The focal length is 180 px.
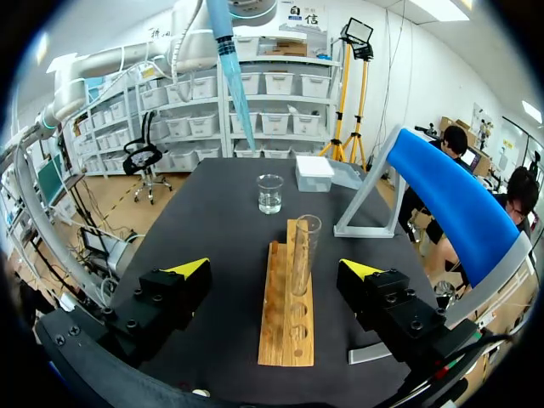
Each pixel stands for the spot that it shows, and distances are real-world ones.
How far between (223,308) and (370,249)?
1.085ft

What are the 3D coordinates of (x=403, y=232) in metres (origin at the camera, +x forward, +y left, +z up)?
(0.396, -0.352, -0.094)

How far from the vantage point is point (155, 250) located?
0.341m

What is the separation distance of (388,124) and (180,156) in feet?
9.216

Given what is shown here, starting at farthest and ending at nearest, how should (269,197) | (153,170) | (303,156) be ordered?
(153,170) → (303,156) → (269,197)

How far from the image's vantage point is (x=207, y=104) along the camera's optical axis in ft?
6.099

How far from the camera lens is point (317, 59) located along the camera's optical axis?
4.251 feet

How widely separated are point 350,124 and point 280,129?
3.378 ft

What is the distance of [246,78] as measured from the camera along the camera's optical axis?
4.730 ft

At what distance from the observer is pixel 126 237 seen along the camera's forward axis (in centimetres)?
123.7

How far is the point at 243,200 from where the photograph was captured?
1.661 ft

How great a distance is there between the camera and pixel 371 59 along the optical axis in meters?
1.213

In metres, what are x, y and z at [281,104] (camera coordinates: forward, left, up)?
(1.904, -0.075, 1.095)

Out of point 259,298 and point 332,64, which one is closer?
point 259,298

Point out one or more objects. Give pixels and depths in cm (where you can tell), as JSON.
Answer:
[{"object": "pipette", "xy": [234, 69], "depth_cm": 7.2}, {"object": "tube", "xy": [302, 256]}, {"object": "beaker", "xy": [269, 192]}]

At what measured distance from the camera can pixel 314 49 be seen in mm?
1574

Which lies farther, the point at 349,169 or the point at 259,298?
the point at 349,169

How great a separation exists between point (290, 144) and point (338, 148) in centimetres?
61.9
